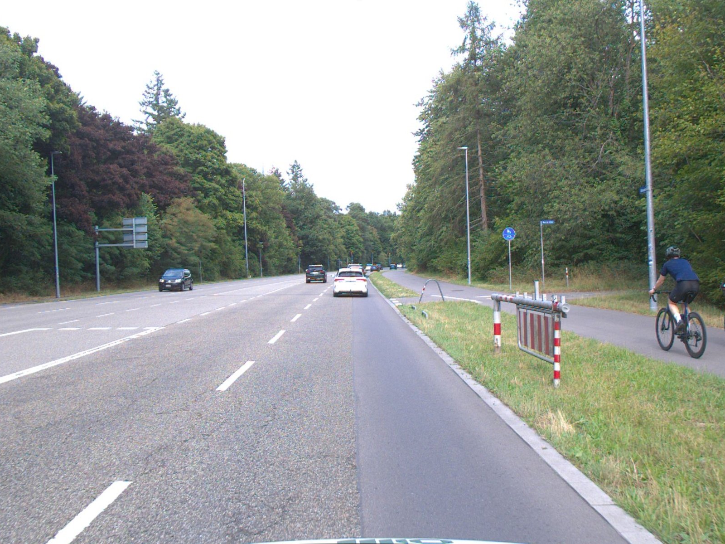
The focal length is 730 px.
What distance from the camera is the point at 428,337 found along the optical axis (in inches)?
649

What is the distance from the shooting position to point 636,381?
9758 millimetres

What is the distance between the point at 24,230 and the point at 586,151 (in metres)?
32.1

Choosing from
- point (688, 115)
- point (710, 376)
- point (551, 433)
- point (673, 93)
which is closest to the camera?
point (551, 433)

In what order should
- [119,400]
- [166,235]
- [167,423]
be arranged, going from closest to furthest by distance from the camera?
[167,423] < [119,400] < [166,235]

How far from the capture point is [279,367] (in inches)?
461

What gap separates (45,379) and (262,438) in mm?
5237

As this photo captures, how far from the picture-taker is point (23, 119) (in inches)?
1380

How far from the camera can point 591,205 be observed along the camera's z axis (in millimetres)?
34238

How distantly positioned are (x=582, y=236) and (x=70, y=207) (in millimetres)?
31930

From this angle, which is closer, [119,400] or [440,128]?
[119,400]

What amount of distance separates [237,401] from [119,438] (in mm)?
1984

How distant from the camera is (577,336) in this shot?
568 inches

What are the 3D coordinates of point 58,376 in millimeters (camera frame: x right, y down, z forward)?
(-4543, 1479, 10906)

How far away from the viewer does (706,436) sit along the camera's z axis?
275 inches

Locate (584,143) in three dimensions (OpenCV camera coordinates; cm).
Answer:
(1203, -665, 3971)

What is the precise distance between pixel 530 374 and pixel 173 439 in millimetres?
5727

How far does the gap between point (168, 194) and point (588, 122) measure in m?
45.7

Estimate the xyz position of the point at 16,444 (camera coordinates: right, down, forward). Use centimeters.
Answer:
(-314, 149, 662)

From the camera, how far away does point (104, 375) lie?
10907 millimetres

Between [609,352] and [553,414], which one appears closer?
[553,414]

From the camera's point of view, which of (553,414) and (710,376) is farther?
(710,376)

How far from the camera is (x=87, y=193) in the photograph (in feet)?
193
